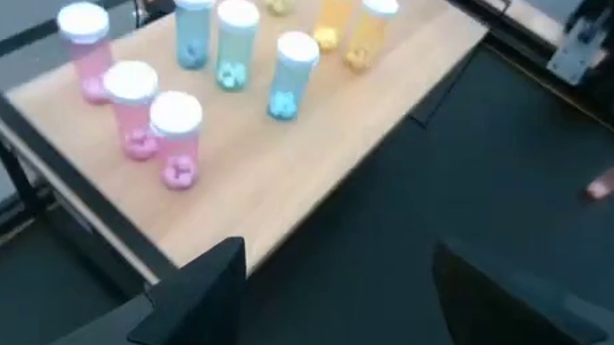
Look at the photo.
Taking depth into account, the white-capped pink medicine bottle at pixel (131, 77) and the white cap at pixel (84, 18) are 5.0 centimeters apart.
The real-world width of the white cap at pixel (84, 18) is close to 2.7 centimeters.
